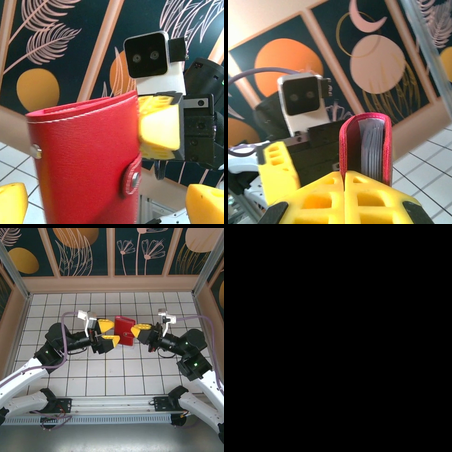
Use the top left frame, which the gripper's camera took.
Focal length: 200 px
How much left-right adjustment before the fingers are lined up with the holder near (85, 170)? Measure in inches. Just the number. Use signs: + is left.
+0.4
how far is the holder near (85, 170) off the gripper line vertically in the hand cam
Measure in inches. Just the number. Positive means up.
+0.3
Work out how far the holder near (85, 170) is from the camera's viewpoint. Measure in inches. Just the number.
3.8
